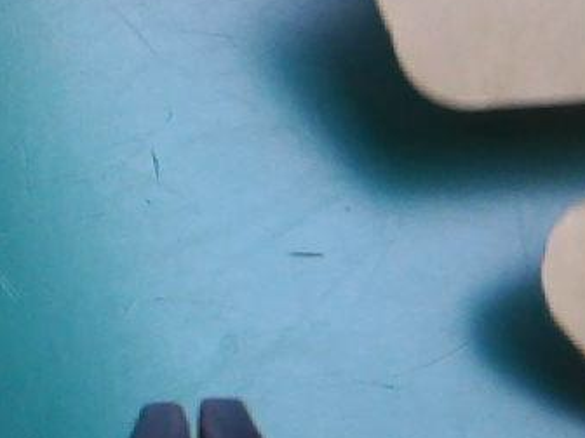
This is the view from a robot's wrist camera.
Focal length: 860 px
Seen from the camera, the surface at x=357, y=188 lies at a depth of 10 inches.
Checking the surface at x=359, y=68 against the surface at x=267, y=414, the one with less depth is the surface at x=267, y=414.
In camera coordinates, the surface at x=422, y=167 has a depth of 10 inches.
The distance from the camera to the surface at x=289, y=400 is 9 inches.
